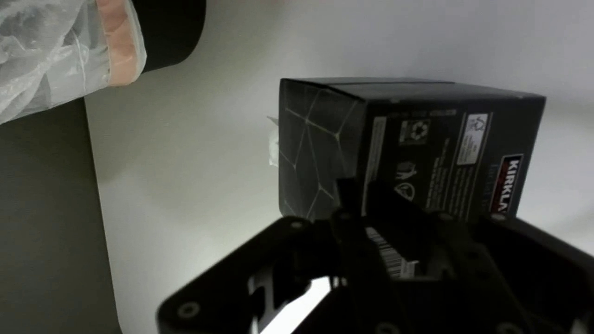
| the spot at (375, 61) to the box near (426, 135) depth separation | 13.8 centimetres. |
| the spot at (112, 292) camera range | 77.2 centimetres. |
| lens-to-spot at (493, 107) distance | 17.0 centimetres. |
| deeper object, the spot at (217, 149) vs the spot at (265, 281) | The spot at (217, 149). |
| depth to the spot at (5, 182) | 54.9 centimetres. |
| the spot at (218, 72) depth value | 41.6 centimetres. |
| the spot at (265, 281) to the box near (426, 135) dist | 10.8 centimetres. |
